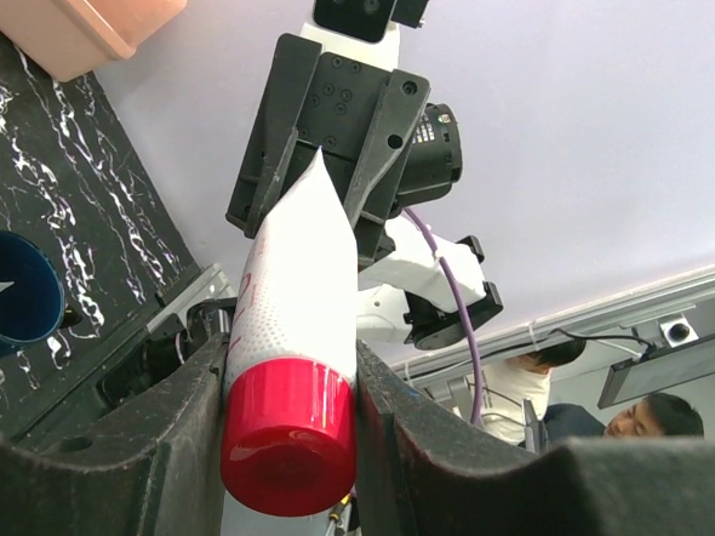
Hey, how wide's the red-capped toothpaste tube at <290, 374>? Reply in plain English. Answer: For the red-capped toothpaste tube at <290, 374>, the width is 3.0 centimetres.
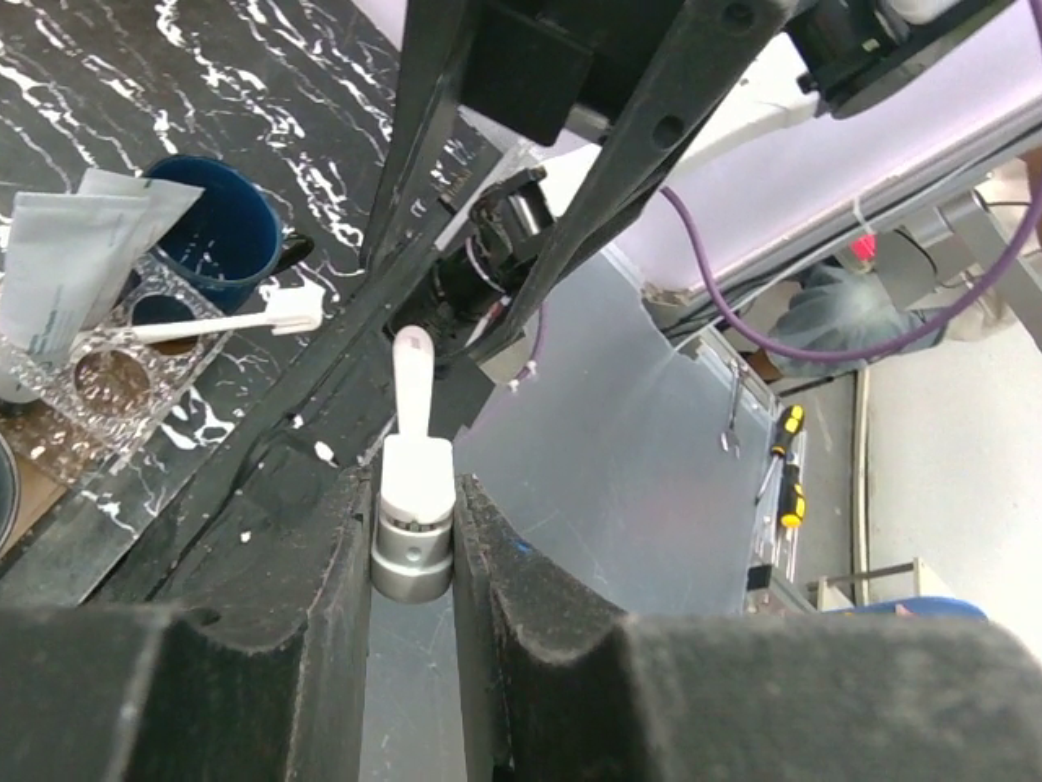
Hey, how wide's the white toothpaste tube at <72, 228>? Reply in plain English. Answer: For the white toothpaste tube at <72, 228>, the width is 4.3 centimetres.
